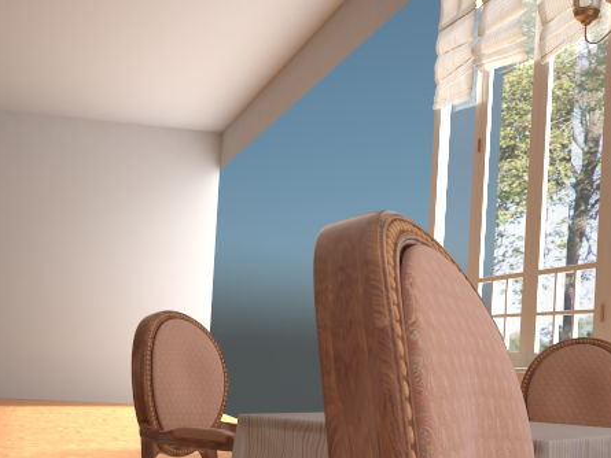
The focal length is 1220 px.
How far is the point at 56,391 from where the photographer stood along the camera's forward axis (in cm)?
1714

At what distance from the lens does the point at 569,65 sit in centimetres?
589

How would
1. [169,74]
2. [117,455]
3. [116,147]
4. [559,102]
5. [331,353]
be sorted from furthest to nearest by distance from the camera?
[116,147] > [169,74] > [117,455] > [559,102] > [331,353]

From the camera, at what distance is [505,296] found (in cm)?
638

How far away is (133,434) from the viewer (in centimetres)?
1138

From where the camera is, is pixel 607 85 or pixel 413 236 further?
pixel 607 85

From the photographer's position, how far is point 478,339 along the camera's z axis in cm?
88

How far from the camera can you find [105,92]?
1570 cm

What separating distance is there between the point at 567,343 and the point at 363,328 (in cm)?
320

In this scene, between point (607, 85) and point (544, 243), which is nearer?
point (607, 85)

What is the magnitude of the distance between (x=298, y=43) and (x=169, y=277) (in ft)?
19.6

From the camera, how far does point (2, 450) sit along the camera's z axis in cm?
900

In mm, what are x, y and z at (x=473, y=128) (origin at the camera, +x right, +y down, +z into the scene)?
(983, -588, 7151)

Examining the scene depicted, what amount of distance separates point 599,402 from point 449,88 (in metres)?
4.02

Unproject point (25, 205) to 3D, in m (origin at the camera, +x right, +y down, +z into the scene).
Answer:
(-3.90, -0.32, 17.30)

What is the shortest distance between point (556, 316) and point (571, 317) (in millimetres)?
190

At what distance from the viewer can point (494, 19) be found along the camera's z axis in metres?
6.72

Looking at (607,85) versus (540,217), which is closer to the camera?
(607,85)

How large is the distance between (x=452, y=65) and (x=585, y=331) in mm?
2482

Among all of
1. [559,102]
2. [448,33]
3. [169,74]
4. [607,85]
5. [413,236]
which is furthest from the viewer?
[169,74]

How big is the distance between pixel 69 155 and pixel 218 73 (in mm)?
4102

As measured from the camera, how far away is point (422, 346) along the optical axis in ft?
2.42

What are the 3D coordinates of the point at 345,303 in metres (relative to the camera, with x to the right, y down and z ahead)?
(0.02, 0.05, 0.73)
